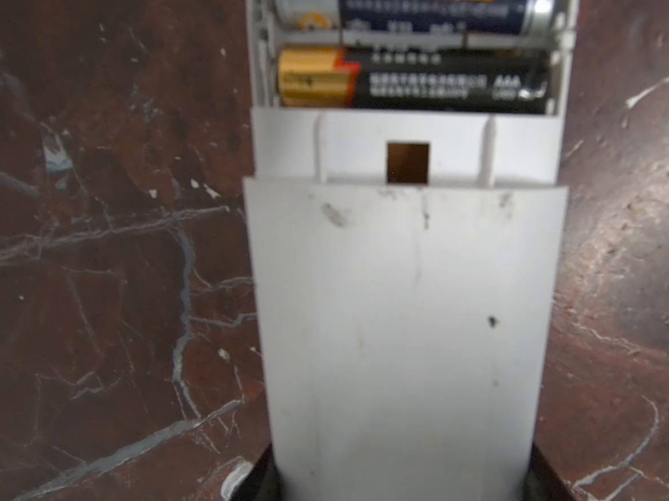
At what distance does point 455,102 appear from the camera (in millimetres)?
57

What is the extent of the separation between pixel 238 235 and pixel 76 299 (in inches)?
3.06

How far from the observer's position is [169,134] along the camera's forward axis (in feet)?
0.397

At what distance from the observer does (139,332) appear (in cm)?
16.2

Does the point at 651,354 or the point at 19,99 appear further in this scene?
the point at 19,99

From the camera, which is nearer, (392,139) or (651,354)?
(392,139)

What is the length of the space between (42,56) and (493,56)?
12.7 centimetres

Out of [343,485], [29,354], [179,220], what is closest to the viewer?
[343,485]

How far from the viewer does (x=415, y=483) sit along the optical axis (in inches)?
2.92

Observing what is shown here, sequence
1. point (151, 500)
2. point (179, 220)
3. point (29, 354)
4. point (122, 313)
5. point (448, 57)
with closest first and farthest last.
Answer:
point (448, 57) < point (179, 220) < point (122, 313) < point (29, 354) < point (151, 500)

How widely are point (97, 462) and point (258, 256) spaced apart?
199 millimetres

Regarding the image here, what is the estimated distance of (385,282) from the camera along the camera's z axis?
6.2 centimetres

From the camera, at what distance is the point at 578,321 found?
0.328ft

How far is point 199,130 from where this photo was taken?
117 mm

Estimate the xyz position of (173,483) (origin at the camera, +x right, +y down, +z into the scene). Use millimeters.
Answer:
(-73, 103, 200)

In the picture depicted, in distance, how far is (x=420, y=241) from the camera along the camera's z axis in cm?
5.9

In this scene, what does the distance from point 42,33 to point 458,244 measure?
0.423 ft

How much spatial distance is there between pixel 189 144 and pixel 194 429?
0.380 feet

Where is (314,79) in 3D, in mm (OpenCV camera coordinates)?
(-3, -25, 62)

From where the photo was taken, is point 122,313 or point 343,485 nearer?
point 343,485

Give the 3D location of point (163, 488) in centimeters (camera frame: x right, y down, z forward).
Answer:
(-7.8, 10.7, 20.5)

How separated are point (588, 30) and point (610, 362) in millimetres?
85

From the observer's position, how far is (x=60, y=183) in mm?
143
